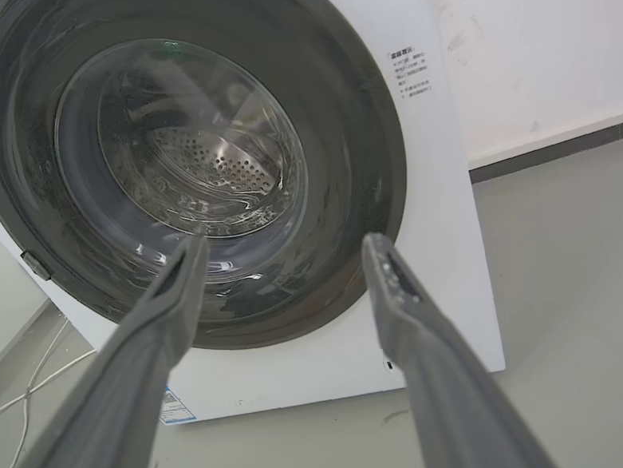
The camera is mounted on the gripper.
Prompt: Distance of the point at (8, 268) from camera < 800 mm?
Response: no

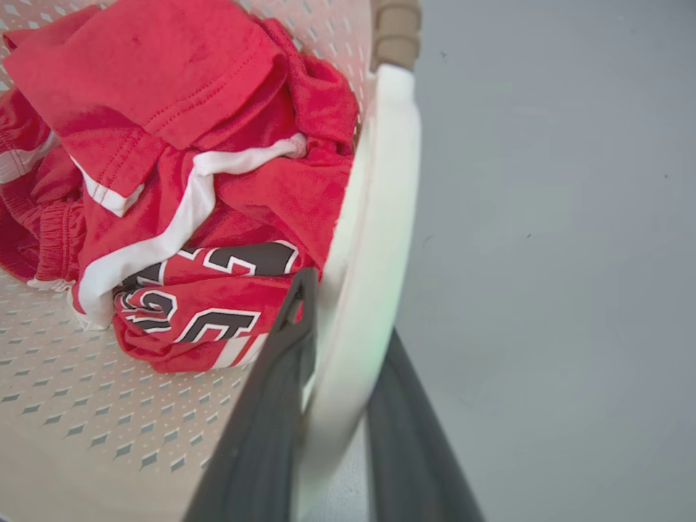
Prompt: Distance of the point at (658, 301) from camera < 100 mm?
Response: no

